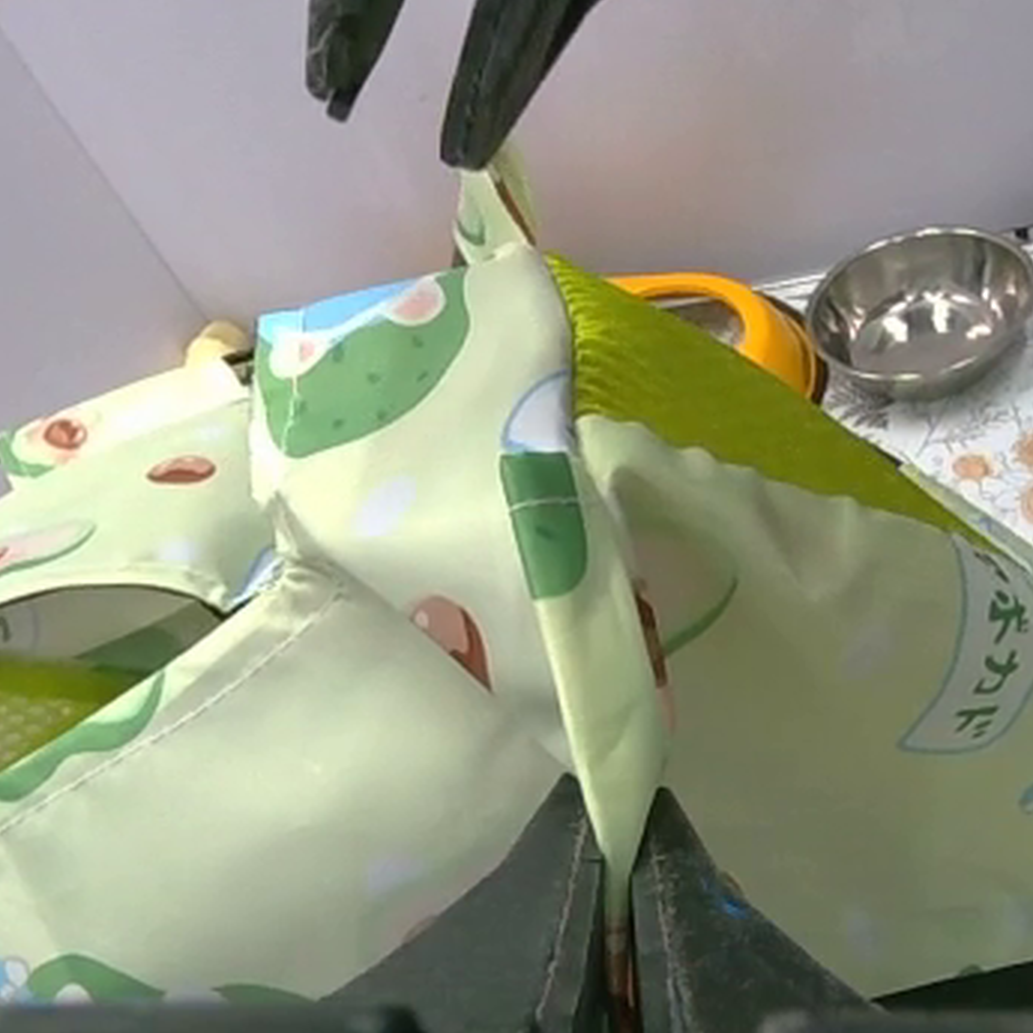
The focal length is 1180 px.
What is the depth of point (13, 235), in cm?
82.1
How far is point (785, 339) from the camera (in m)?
0.745
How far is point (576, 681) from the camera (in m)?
0.118
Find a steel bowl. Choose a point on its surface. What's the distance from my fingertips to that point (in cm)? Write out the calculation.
Where the fingertips would meet: at (621, 808), depth ≈ 14.9 cm
Steel bowl: at (926, 309), depth ≈ 75.2 cm
Forward = object depth − fingertip depth = 75.2 − 14.9 = 60.3 cm
Right of the fingertips ≈ 19.0 cm
Down from the fingertips ≈ -24.7 cm
Straight-line distance = √(forward² + right² + down²) = √(60.3² + 19.0² + (-24.7)²) = 67.9 cm
